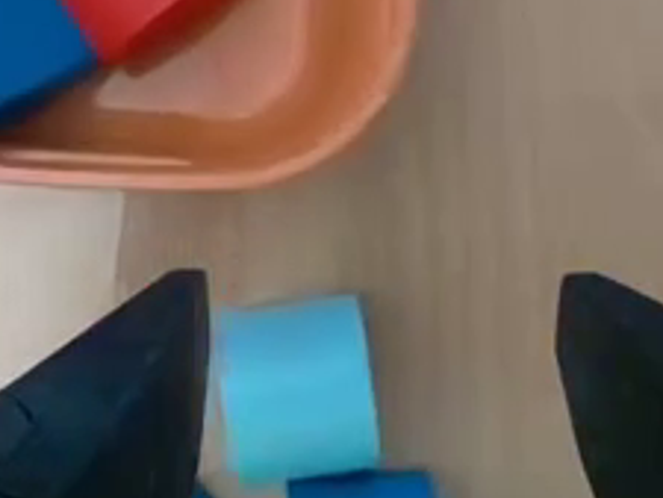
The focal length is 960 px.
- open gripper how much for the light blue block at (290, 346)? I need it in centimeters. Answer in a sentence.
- The true width of the light blue block at (290, 346) is 2.9 centimetres.
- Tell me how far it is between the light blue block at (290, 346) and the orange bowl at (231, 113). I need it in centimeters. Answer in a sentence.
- The 3D distance between the light blue block at (290, 346) and the orange bowl at (231, 113) comes to 5.0 centimetres.
